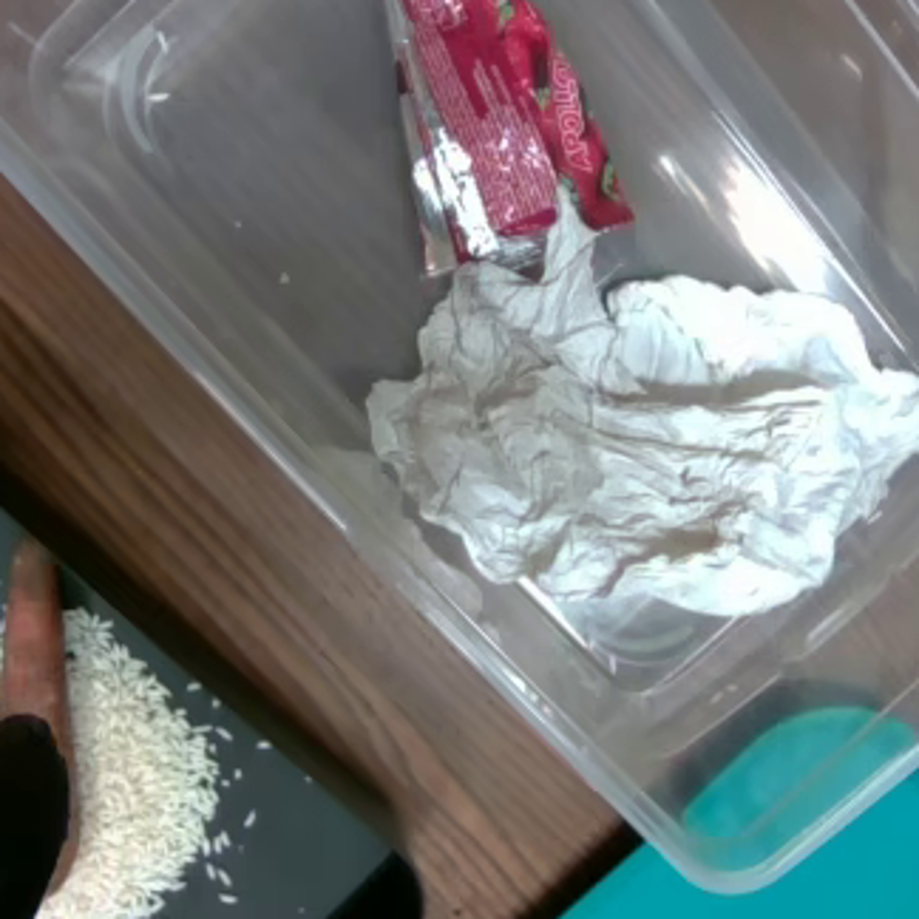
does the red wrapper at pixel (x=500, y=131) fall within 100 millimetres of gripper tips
No.
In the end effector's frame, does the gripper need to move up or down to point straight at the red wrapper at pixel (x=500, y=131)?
Up.
